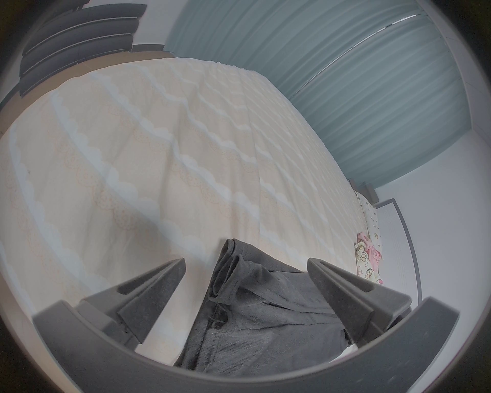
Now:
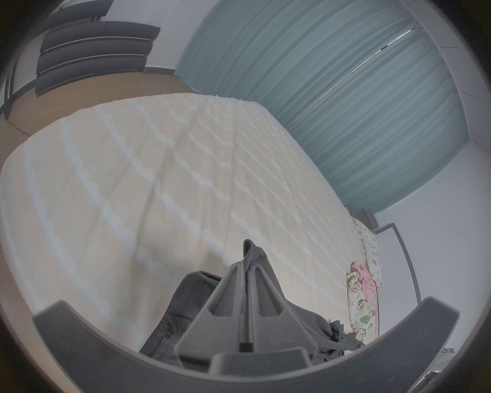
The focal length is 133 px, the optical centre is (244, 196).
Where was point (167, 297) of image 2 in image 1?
[206, 277]
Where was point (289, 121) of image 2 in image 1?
[290, 92]
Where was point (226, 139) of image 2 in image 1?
[238, 103]
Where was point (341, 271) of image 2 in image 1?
[350, 240]
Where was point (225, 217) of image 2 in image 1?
[253, 180]
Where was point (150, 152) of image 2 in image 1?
[161, 111]
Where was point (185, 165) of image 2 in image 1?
[202, 126]
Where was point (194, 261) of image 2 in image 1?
[230, 230]
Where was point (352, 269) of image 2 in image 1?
[358, 240]
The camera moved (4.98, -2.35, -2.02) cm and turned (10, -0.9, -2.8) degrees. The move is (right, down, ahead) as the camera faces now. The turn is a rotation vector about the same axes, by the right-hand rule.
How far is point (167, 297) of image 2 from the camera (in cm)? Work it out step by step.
Match in image 1: (206, 277)
Lens distortion: too large to triangulate
Depth ≈ 11.7 cm
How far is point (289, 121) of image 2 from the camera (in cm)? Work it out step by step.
Match in image 1: (290, 92)
Lens distortion: too large to triangulate
Depth ≈ 127.6 cm
